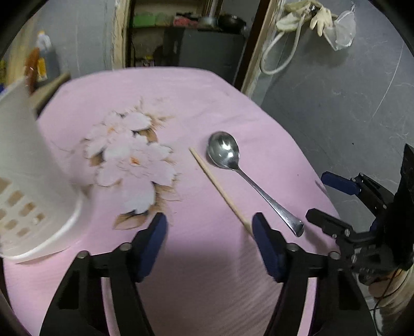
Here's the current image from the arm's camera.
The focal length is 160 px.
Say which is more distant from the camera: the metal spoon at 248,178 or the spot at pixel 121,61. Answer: The spot at pixel 121,61
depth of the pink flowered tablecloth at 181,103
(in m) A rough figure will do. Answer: 0.26 m
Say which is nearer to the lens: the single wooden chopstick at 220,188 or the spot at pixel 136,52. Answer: The single wooden chopstick at 220,188
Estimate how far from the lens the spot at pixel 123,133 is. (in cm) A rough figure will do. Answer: 18 cm
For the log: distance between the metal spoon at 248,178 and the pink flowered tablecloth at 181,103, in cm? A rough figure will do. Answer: 18 cm
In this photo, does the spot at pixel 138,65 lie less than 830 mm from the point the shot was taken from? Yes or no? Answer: No
